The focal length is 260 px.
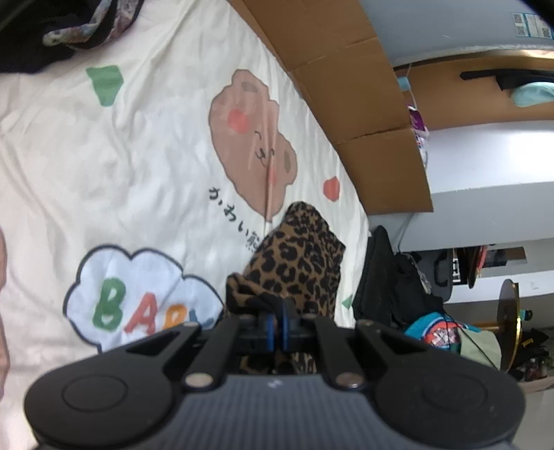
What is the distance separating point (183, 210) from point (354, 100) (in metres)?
0.431

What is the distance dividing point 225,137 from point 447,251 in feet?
3.510

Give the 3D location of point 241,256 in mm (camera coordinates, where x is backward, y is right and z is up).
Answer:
(-313, -46, -13)

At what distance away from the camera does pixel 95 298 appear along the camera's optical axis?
0.540ft

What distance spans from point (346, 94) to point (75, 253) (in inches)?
21.20

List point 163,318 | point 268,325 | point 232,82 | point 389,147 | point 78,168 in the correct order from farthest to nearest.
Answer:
point 389,147 > point 232,82 > point 163,318 > point 78,168 > point 268,325

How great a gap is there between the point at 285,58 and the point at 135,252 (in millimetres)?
486

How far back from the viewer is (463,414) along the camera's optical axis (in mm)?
37

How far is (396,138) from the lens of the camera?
1.584 feet

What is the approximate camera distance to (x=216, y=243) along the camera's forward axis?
0.281 metres

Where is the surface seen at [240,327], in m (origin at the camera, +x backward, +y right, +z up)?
(-0.098, -0.016, -0.033)

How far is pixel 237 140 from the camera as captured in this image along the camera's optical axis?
31.1cm

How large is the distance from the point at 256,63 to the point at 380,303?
666mm

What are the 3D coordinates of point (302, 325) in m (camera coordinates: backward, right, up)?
(-0.106, 0.010, -0.035)

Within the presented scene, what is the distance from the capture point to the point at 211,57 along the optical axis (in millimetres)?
268

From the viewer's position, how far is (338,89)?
448 mm

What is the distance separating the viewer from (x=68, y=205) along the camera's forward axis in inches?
5.81

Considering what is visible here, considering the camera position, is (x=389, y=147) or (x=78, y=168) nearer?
(x=78, y=168)

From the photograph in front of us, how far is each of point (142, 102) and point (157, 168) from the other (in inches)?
2.96

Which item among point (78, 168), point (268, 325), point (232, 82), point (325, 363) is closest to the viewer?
point (325, 363)

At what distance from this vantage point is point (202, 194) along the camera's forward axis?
26.6cm

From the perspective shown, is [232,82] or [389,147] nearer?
[232,82]
